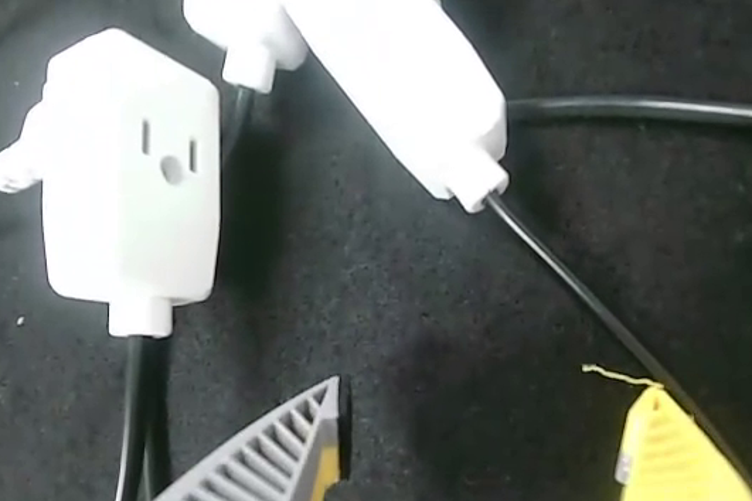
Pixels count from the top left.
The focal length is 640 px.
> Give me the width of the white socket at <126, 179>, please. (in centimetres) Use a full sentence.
Width-wise, the white socket at <126, 179> comes in at 4.9 cm.
